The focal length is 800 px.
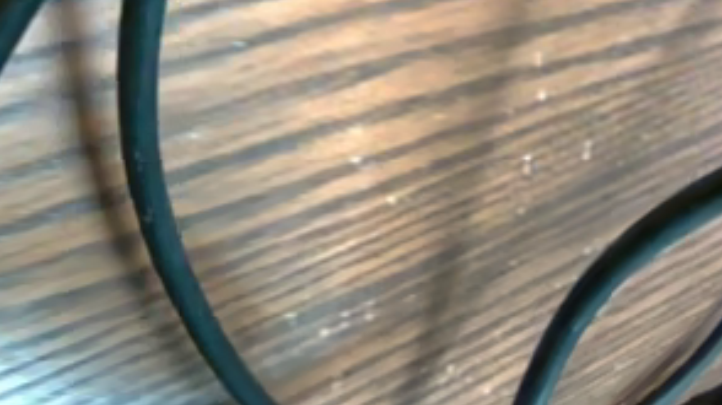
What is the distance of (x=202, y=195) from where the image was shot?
0.284 feet

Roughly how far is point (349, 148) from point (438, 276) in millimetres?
29

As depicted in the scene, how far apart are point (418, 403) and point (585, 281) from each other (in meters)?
0.032

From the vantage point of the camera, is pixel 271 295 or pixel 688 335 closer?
pixel 271 295

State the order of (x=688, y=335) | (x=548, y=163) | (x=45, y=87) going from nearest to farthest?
(x=45, y=87) → (x=548, y=163) → (x=688, y=335)

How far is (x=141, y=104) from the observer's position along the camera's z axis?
0.244 ft

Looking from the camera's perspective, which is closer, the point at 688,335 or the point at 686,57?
the point at 686,57

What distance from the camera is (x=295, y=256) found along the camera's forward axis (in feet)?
0.324

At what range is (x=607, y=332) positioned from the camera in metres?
0.155

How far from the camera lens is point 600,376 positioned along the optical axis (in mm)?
160

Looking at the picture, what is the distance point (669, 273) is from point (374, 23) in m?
0.093

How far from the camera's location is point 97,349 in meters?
0.085

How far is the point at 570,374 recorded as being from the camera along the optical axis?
0.153 m

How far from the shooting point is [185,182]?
8.5 cm

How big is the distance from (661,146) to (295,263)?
7.1 centimetres

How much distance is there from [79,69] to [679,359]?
0.482ft

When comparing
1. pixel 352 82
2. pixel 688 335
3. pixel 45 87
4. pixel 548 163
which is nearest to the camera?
pixel 45 87

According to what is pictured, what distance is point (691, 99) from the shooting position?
13.9 centimetres

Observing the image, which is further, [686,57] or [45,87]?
[686,57]

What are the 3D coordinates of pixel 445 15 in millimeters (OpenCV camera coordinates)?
(9, -22, 99)

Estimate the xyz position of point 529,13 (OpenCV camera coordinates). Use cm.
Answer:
(2.0, -2.3, 10.8)

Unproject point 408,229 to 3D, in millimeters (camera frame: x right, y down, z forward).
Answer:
(6, 4, 109)
